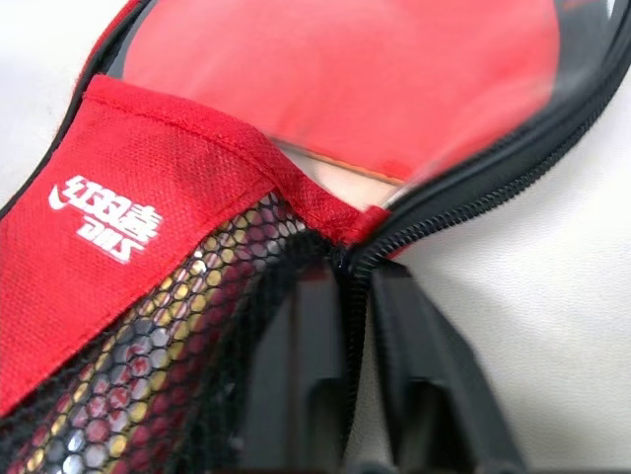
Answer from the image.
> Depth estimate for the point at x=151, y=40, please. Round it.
about 6 in
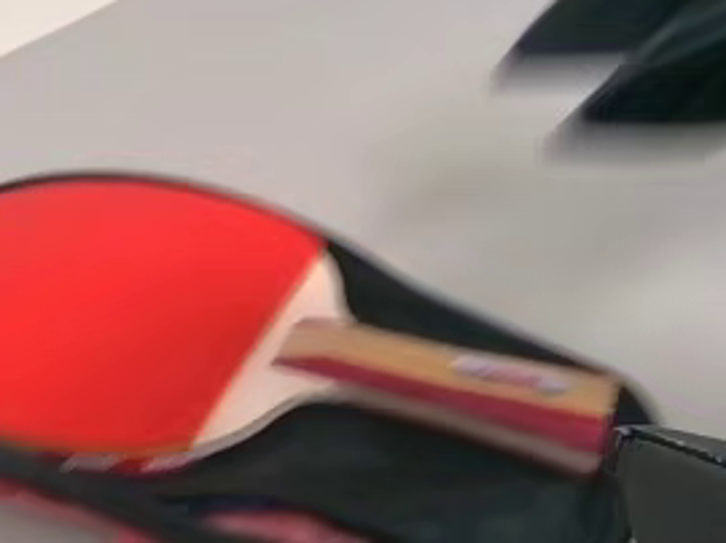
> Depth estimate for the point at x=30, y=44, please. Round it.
about 22 in
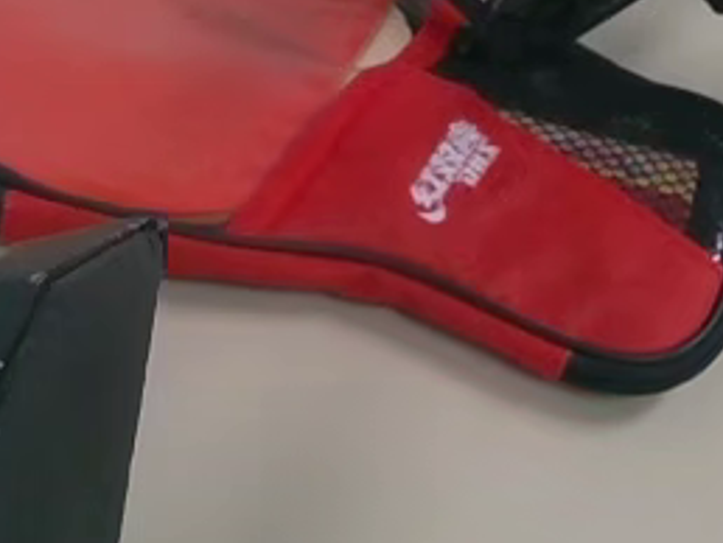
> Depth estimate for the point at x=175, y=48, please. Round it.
about 13 in
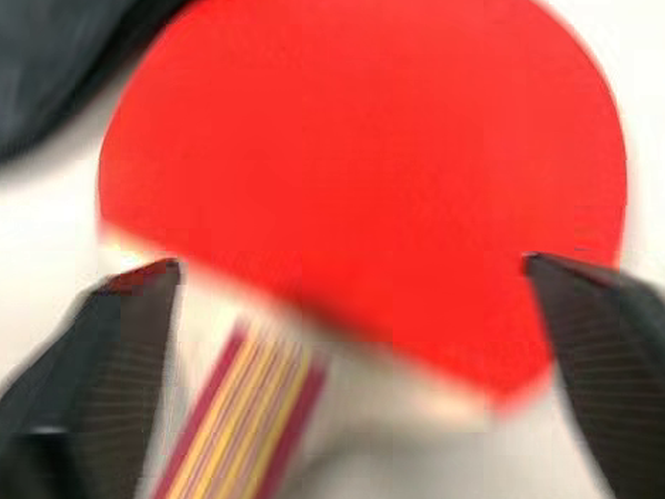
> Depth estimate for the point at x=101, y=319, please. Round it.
about 3 in
